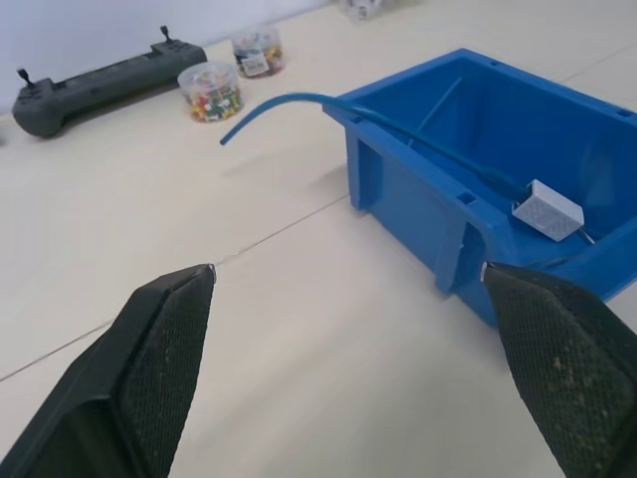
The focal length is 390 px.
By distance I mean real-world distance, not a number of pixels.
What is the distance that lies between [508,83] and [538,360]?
0.25 meters

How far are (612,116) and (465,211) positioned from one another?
0.12m

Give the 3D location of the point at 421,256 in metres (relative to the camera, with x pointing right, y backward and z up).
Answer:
(0.068, -0.259, -0.010)

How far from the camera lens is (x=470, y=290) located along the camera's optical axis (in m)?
0.23

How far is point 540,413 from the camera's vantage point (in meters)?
0.07

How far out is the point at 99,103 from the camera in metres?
0.48

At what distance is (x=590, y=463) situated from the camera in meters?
0.06

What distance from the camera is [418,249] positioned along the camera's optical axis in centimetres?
25.8

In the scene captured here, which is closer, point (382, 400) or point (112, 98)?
point (382, 400)

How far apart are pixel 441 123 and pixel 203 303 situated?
280mm

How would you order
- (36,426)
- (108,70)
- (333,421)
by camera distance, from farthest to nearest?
(108,70) > (333,421) > (36,426)

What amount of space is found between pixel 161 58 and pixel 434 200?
0.43 metres

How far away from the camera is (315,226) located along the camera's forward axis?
299 millimetres

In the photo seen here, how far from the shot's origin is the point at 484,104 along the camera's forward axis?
0.29 metres

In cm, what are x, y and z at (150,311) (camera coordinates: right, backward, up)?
(-3.0, -7.1, -1.3)

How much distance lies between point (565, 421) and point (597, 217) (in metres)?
0.23

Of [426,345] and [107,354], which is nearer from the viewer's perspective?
[107,354]

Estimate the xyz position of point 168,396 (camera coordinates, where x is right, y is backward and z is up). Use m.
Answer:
(-0.027, -0.070, -0.028)

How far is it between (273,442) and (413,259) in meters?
0.14

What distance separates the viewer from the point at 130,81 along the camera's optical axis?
0.48 metres

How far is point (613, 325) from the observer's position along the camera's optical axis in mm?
65

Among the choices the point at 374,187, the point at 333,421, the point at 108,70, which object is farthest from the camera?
the point at 108,70

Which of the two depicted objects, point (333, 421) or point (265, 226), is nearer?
point (333, 421)
